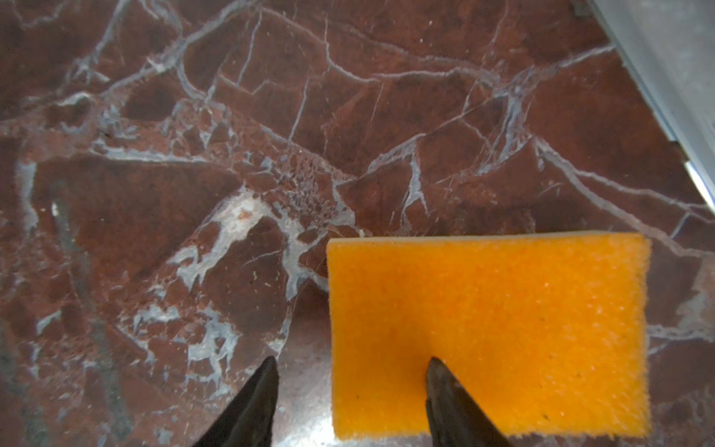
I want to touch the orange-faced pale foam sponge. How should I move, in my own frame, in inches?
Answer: In the tool frame, the orange-faced pale foam sponge is offset from the fingertips by 2.6 inches right, 0.8 inches up and 0.3 inches forward.
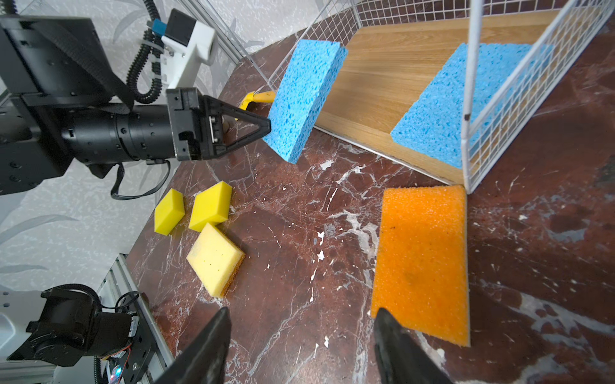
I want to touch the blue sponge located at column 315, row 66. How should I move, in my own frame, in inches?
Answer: In the tool frame, the blue sponge located at column 315, row 66 is offset from the fingertips by 0.8 inches right, 3.8 inches up and 8.0 inches forward.
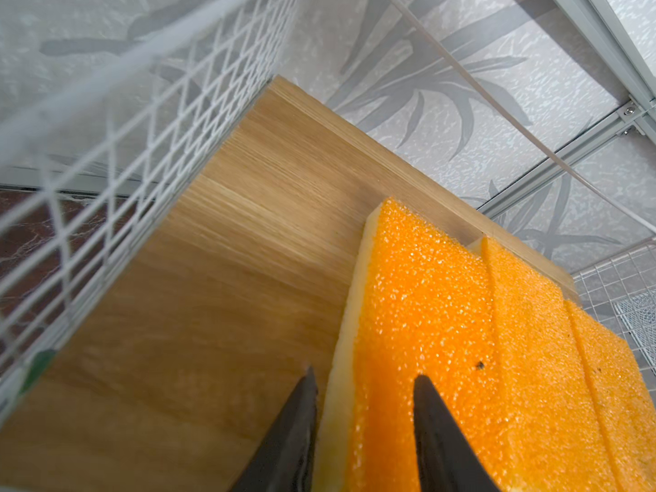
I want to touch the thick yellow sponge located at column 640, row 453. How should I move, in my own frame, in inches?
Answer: In the tool frame, the thick yellow sponge located at column 640, row 453 is offset from the fingertips by 5.7 inches right, 3.3 inches down and 1.1 inches forward.
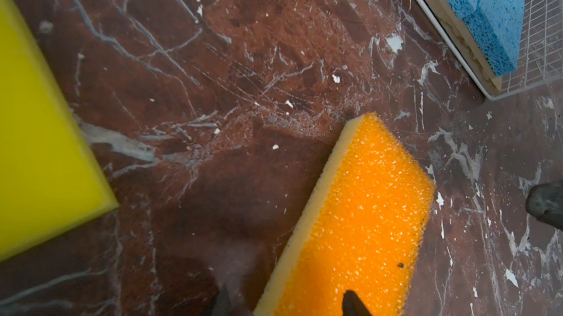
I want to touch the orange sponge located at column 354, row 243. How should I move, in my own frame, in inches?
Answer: In the tool frame, the orange sponge located at column 354, row 243 is offset from the fingertips by 1.4 inches right, 0.2 inches up and 1.1 inches forward.
